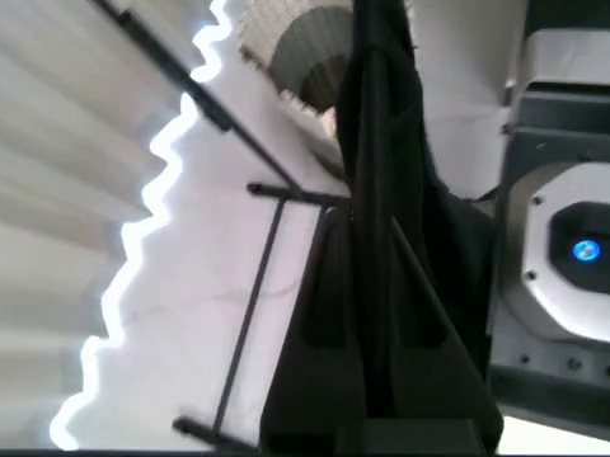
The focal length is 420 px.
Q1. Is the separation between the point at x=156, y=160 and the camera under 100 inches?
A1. Yep

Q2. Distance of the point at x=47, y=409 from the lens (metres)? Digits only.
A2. 1.184

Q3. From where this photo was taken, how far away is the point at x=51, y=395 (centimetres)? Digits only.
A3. 118.2

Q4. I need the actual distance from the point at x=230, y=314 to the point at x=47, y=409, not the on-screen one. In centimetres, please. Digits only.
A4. 58.1

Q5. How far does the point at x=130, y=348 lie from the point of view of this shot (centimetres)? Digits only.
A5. 126.9

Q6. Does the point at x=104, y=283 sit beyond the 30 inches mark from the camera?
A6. Yep

